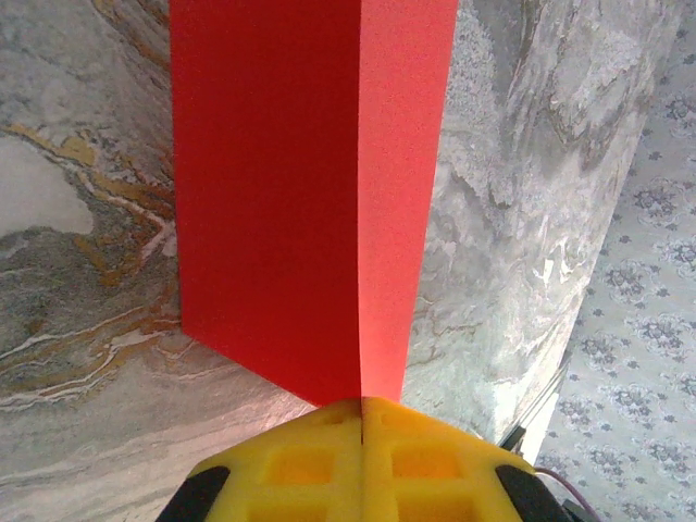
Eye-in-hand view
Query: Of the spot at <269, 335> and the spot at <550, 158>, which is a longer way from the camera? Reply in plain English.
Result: My answer is the spot at <550, 158>.
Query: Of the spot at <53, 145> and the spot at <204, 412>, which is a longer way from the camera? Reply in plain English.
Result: My answer is the spot at <204, 412>.
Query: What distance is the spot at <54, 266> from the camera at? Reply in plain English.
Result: Roughly 77 millimeters.
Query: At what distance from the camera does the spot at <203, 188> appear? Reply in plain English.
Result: 85 millimeters or so.
